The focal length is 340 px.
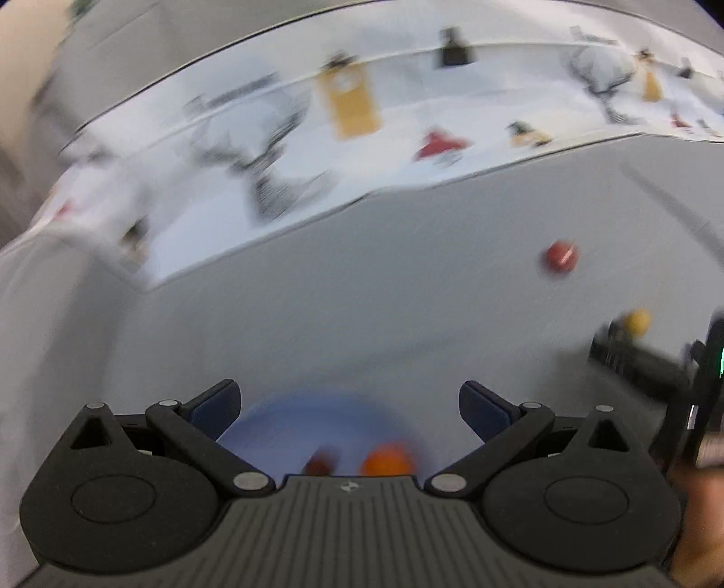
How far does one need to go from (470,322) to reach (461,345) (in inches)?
0.94

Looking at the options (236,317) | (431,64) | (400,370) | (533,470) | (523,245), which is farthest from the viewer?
(431,64)

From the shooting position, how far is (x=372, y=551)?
4.3 cm

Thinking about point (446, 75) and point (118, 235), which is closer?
point (118, 235)

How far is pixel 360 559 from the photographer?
0.041 m

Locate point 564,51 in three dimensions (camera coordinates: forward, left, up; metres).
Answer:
(0.344, -0.342, 0.403)

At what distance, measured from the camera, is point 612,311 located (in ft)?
0.817

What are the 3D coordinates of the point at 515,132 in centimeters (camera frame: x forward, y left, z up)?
(40.7, -23.9, 24.8)

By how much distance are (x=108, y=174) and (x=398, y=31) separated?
450mm

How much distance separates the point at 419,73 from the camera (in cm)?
38.8

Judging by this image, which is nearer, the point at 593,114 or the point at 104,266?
the point at 104,266

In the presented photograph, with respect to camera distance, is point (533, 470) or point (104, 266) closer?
point (533, 470)

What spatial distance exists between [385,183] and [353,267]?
5.29 inches

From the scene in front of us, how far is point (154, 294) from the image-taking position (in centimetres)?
39.1

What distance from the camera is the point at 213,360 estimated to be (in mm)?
318

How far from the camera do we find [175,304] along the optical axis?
0.373 metres

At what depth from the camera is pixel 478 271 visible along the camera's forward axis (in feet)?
1.015

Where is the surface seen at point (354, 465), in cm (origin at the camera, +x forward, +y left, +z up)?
(23.0, -0.1, -12.2)

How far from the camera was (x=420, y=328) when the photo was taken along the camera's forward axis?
0.291 m

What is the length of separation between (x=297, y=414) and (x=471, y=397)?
0.538 ft

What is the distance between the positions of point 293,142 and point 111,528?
480 millimetres

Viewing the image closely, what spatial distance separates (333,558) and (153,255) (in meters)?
0.480

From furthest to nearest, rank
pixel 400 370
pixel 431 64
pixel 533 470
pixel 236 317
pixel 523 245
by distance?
1. pixel 431 64
2. pixel 236 317
3. pixel 523 245
4. pixel 400 370
5. pixel 533 470
